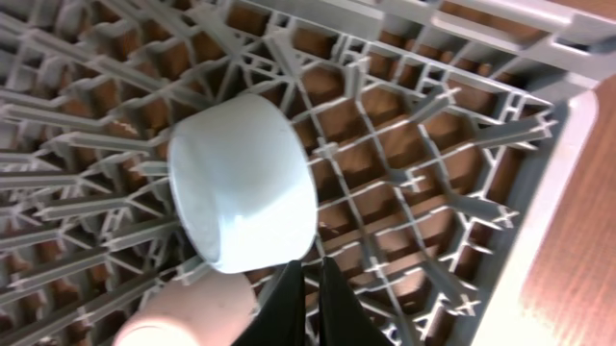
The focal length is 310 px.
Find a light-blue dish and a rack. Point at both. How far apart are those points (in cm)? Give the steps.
Light-blue dish: pixel (241, 196), depth ≈ 16.2 cm
Rack: pixel (434, 183), depth ≈ 25.6 cm
Gap across the image ≈ 14.0 cm
Depth gap = 25.6 − 16.2 = 9.4 cm
Straight-line distance = √(gap across the image² + depth gap²) = √(14.0² + 9.4²) = 16.9 cm
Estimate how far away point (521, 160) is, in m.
0.250
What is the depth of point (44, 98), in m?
0.292
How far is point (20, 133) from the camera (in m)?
0.292
